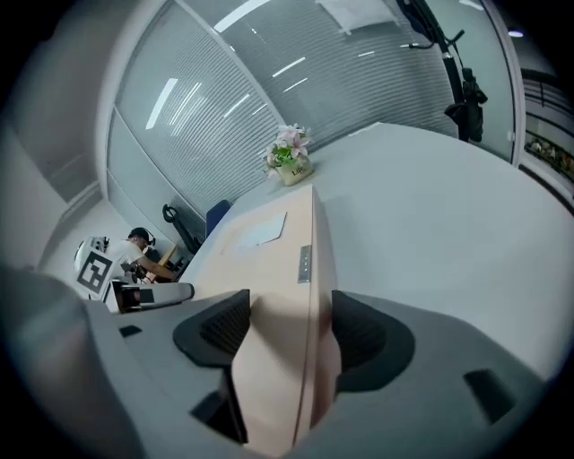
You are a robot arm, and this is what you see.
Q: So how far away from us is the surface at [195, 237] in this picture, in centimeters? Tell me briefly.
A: The distance from the camera to the surface at [195, 237] is 133.0 cm.
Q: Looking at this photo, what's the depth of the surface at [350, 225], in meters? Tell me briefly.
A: The distance between the lens and the surface at [350, 225] is 0.200 m.
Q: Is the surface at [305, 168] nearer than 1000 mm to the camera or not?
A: Yes
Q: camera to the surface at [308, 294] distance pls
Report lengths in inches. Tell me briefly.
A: The camera sees the surface at [308, 294] at a depth of 3.7 in.
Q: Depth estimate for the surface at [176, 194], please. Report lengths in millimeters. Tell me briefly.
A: The estimated depth of the surface at [176, 194] from the camera is 1055 mm.
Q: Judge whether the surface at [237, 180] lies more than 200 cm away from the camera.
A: No
